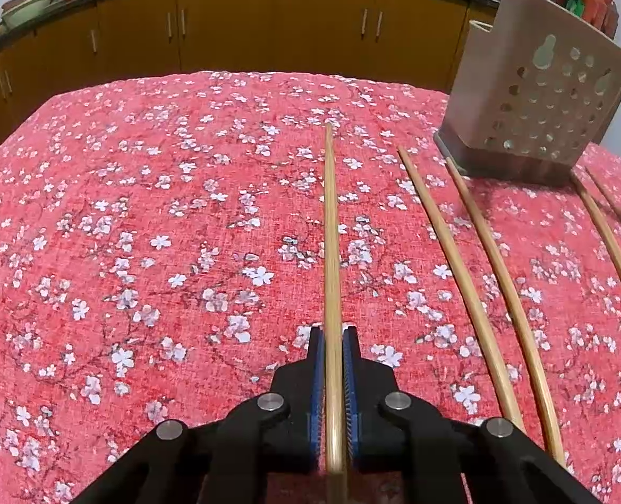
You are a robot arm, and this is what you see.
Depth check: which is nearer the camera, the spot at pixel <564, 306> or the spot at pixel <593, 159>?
The spot at pixel <564, 306>.
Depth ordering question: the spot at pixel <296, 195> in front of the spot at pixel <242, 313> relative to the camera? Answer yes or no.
No.
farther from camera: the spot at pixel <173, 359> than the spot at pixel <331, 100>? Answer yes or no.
No.
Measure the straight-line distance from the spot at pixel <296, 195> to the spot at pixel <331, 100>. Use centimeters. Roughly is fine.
14 centimetres.
